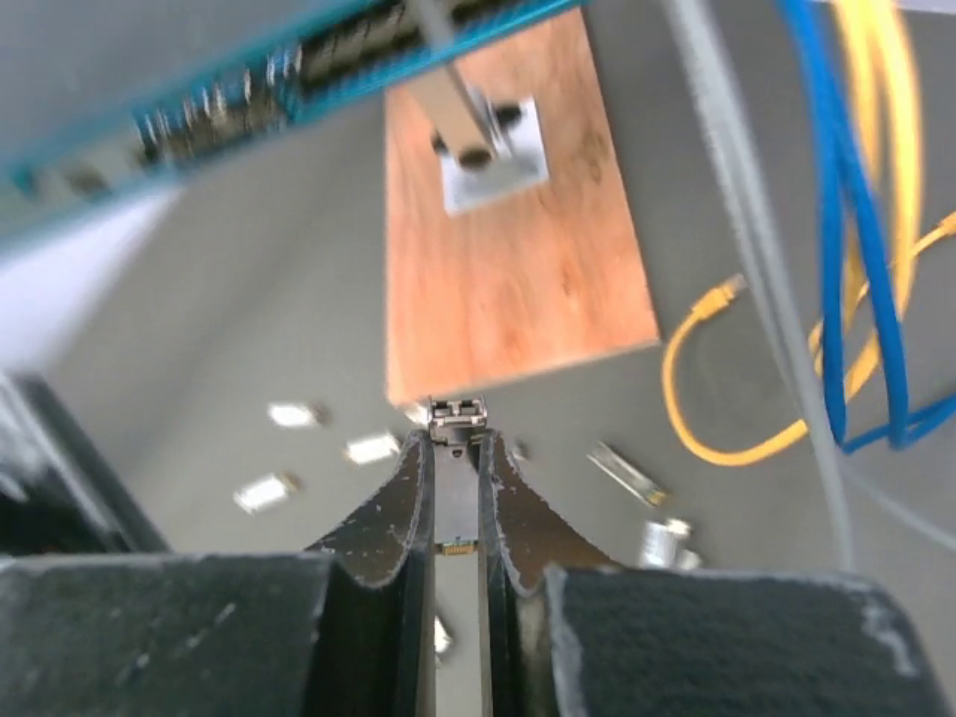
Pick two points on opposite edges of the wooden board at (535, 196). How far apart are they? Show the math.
Actual size ≈ 21.9 cm
Endpoints: (388, 233), (618, 176)
Apparent size = √((618 − 388)² + (233 − 176)²) = 237 px
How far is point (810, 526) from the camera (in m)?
0.34
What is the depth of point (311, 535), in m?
0.48
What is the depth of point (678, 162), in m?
0.47
